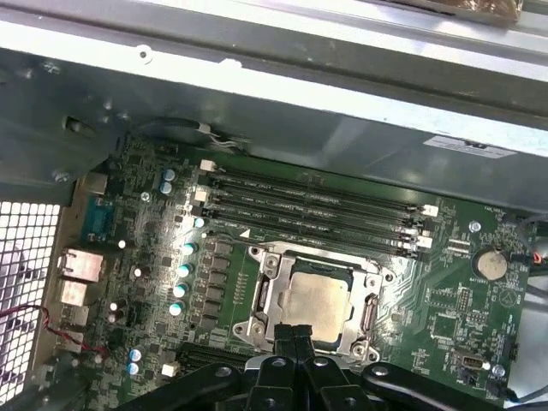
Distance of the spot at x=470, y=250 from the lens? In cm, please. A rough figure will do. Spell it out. twenty-three centimetres
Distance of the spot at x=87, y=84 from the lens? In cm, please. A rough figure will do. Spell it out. fourteen centimetres
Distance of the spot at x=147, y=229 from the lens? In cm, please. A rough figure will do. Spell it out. twenty-four centimetres
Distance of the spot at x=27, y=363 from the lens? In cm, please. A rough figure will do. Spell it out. twenty centimetres
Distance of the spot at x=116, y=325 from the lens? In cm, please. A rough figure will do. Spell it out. twenty-three centimetres
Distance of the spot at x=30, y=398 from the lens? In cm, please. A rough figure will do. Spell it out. twenty centimetres
